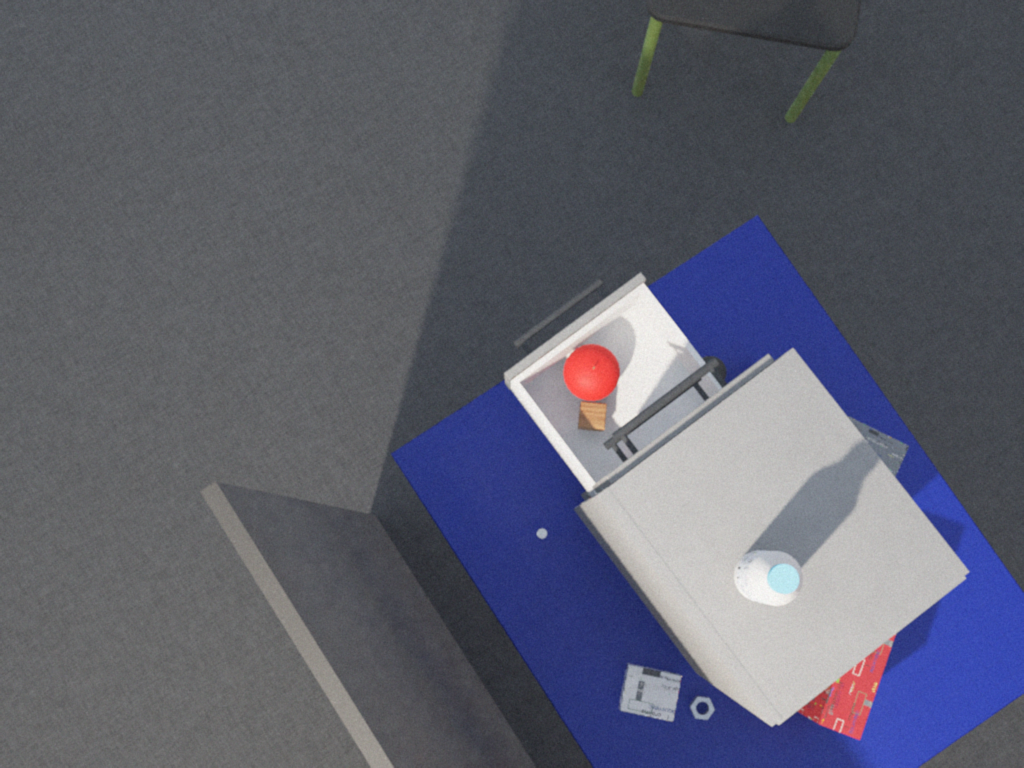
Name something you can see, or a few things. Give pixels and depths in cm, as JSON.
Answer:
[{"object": "block", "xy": [592, 416], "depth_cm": 170.1}, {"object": "nut", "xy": [708, 710], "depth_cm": 181.5}]

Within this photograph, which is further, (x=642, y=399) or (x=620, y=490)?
(x=642, y=399)

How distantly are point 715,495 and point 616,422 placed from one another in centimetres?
42.0

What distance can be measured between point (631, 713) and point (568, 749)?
0.951 meters

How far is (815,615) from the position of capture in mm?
1312

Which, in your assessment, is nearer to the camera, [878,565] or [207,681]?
[878,565]

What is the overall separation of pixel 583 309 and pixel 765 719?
164.4cm

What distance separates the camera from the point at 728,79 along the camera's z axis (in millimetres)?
2931

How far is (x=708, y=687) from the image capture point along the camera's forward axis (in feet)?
6.013

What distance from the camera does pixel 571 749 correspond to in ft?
8.920

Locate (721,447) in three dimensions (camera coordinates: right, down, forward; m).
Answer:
(0.235, 0.071, 1.337)

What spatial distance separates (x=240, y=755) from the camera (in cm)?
271.8

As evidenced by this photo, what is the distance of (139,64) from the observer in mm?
2939

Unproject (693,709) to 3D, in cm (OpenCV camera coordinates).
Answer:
(27.6, 49.5, 181.2)

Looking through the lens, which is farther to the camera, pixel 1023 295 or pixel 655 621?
pixel 1023 295

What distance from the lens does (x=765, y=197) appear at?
2.891m

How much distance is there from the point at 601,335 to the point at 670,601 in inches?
19.17

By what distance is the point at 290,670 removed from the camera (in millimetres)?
2743
